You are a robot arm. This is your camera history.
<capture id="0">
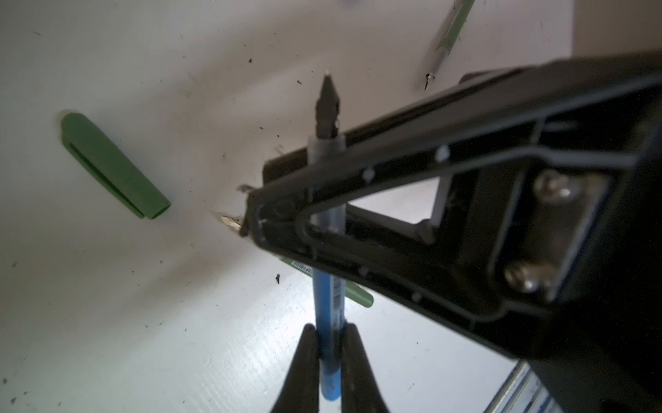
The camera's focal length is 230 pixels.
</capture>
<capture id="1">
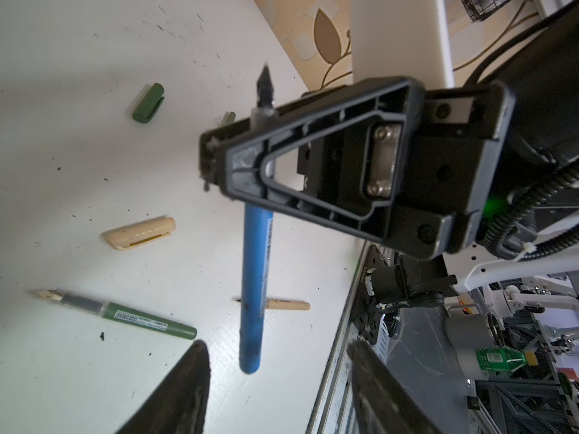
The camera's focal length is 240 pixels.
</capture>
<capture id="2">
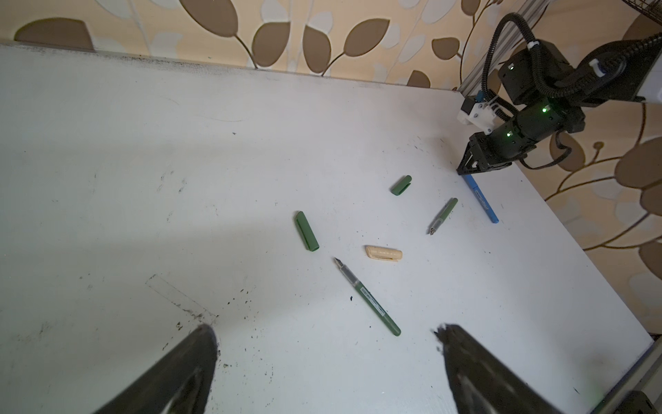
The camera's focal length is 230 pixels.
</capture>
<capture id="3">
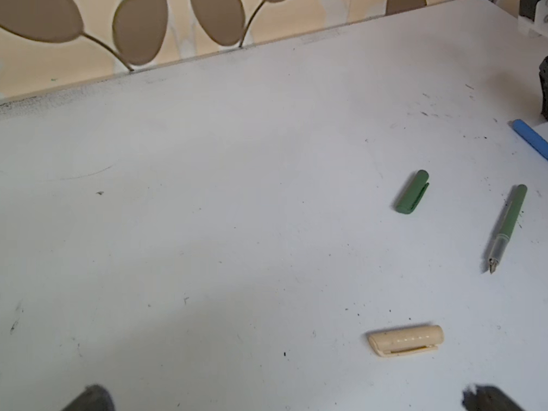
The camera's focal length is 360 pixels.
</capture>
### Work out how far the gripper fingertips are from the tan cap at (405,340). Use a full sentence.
The Euclidean distance from the gripper fingertips to the tan cap at (405,340) is 21.2 cm.

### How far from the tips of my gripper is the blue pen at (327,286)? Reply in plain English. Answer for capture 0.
Straight-line range from the fingertips to the blue pen at (327,286): 2.8 cm.

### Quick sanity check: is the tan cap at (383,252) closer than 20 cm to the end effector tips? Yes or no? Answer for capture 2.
No.

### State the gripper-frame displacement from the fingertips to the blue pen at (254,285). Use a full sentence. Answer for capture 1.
In the end effector's own frame, reaching the blue pen at (254,285) takes a move of 1.1 cm to the left, 1.8 cm up and 1.8 cm forward.

